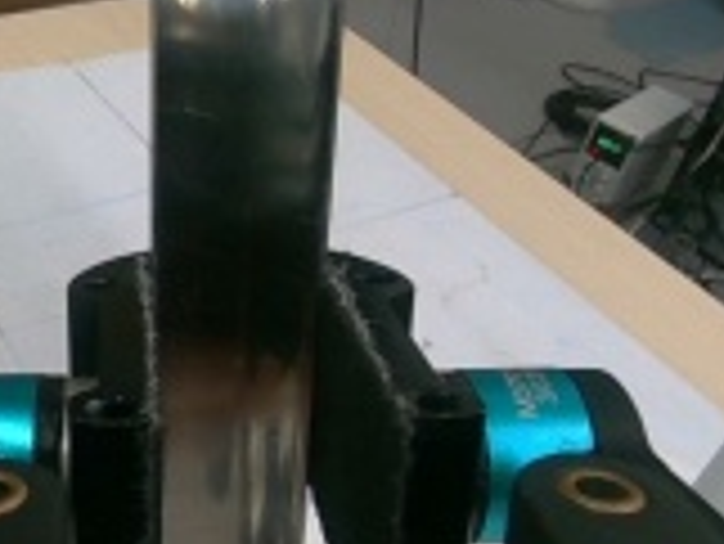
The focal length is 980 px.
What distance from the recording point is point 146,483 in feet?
0.251

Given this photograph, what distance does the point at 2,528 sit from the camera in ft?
0.201

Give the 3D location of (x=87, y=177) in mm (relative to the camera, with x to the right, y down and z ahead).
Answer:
(-137, -48, 475)

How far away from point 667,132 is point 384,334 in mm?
1852

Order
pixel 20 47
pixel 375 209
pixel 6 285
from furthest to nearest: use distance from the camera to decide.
pixel 20 47, pixel 375 209, pixel 6 285

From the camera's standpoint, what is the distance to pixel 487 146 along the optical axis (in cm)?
59.8

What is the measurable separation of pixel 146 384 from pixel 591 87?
2.334 meters

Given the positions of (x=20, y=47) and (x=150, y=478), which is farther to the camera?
(x=20, y=47)

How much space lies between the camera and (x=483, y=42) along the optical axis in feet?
7.999

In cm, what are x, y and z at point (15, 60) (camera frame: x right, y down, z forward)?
(-20.8, -12.9, 56.6)

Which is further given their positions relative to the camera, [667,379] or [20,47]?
[20,47]

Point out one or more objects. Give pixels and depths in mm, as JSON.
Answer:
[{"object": "handle", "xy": [245, 213], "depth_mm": 79}]

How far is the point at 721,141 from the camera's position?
1.769 metres

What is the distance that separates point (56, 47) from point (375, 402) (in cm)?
56.1

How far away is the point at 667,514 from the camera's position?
0.235ft

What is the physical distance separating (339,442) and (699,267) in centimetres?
181.9

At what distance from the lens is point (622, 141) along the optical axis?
1806mm

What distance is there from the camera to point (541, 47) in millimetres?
2482
